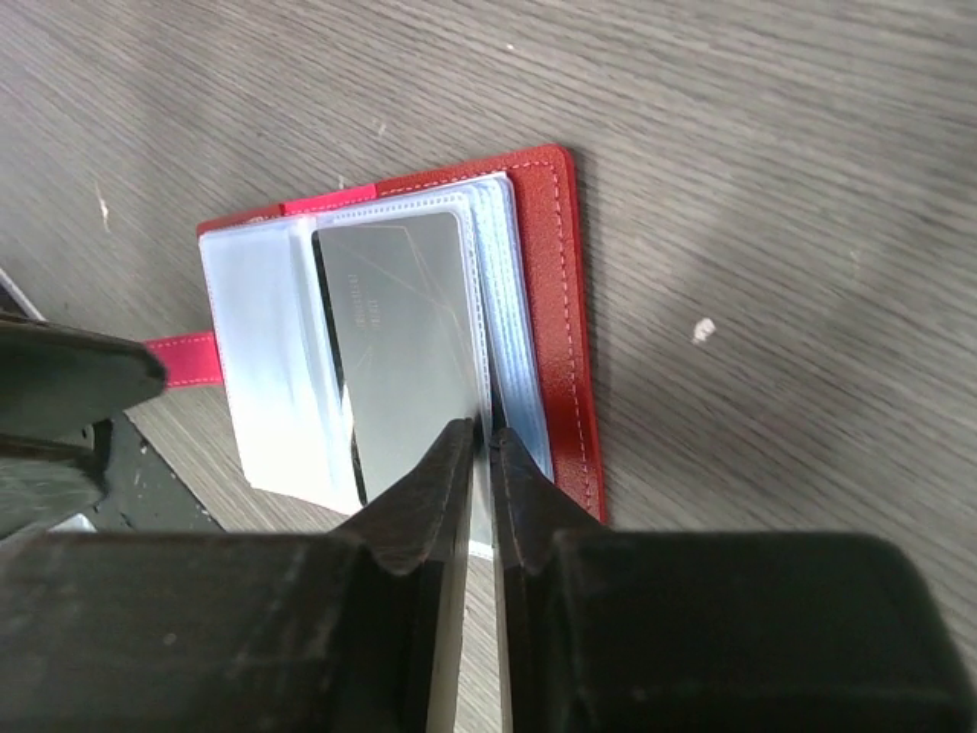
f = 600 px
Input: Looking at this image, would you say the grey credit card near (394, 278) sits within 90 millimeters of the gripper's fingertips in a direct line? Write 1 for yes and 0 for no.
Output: 1
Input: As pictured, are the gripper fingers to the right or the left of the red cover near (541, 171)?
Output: left
